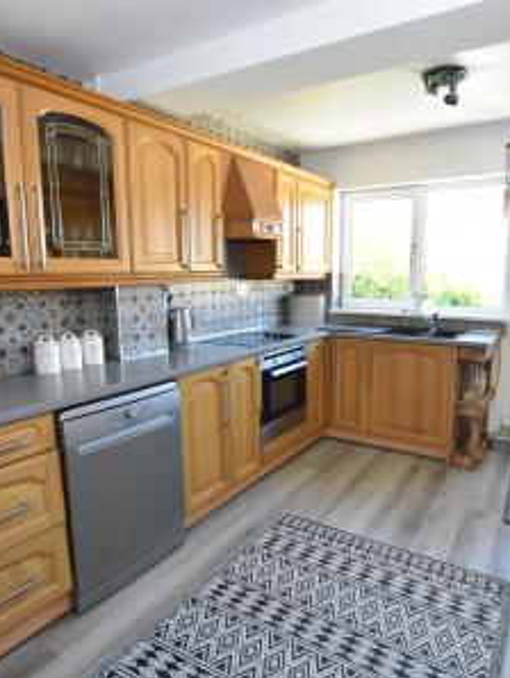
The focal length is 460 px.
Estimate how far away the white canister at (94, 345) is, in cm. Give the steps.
Endpoints: (91, 329), (94, 365)
True span: about 17.2 cm
Span in the image = sqrt((94 - 91)^2 + (365 - 329)^2) = 36 px
Distance = focal length * true span / span in the image = 460 * 17.2 / 36 = 219.8 cm
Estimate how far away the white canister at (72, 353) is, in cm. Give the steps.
Endpoints: (69, 331), (72, 370)
True span: about 17.9 cm
Span in the image = sqrt((72 - 69)^2 + (370 - 331)^2) = 39 px
Distance = focal length * true span / span in the image = 460 * 17.9 / 39 = 211.1 cm
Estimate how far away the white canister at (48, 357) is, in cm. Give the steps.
Endpoints: (46, 334), (46, 375)
True span: about 18.1 cm
Span in the image = 375 - 334 = 41 px
Distance = focal length * true span / span in the image = 460 * 18.1 / 41 = 203.1 cm
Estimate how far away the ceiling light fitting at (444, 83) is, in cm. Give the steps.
Endpoints: (421, 75), (466, 75)
True span: about 23.1 cm
Span in the image = 466 - 421 = 45 px
Distance = focal length * true span / span in the image = 460 * 23.1 / 45 = 236.1 cm
